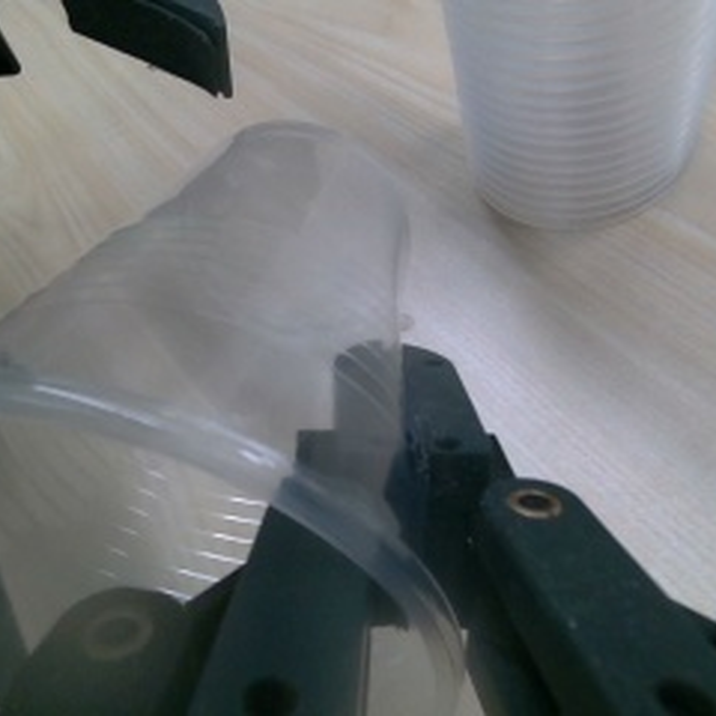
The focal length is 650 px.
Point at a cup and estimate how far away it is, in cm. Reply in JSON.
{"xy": [583, 73], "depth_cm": 15.7}
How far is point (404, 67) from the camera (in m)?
0.264
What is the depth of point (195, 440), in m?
0.070
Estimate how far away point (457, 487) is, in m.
0.079
